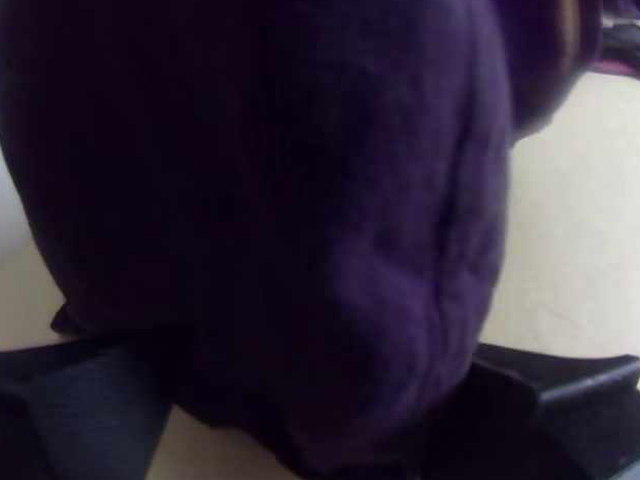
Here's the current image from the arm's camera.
Prompt: How far off is the surface at (527, 292) from whoever took this picture?
Response: Approx. 14.0 centimetres.

Prompt: In the actual world, the surface at (324, 454) is how far from the surface at (440, 142)?
Response: Approx. 7.2 centimetres.

Prompt: Quick one: the surface at (569, 342) or the surface at (440, 142), which is farther out from the camera?
Response: The surface at (569, 342).

Prompt: The surface at (41, 294) to the surface at (413, 177), how far?
Response: Approx. 35.1 centimetres.

Prompt: Would you say the surface at (41, 294) sits under 10 centimetres away from the camera?
Response: No.

Prompt: Estimate how far from the lens the surface at (13, 417) is.
Response: Approx. 3.2 centimetres.

Prompt: Using depth, how far is the surface at (13, 417) from the surface at (527, 292)?
Response: Approx. 17.6 centimetres.

Prompt: Order the surface at (324, 454) and the surface at (413, 177) by distance to the camera: which is closest?
Response: The surface at (413, 177).

